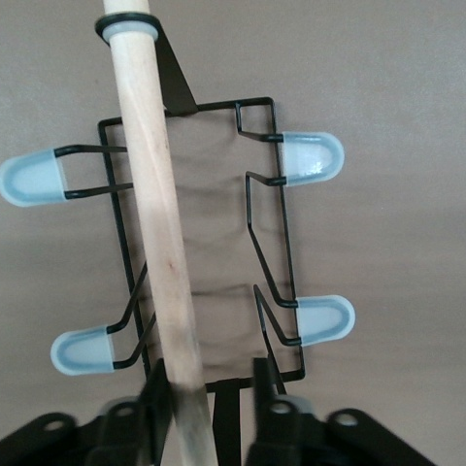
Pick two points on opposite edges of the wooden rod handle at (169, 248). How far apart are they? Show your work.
Physical span ≈ 1.3 cm
Opposite edges: (145, 252), (183, 246)
Apparent span = √((183 − 145)² + (252 − 246)²) = 38 px
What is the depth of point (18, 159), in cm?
13.8
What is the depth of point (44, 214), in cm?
29.6
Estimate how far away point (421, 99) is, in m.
0.29
